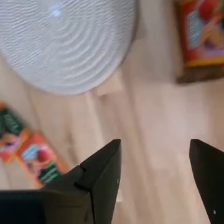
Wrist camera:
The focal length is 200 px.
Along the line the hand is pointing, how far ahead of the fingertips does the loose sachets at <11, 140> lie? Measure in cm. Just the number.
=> 16.0
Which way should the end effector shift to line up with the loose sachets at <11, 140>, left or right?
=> left
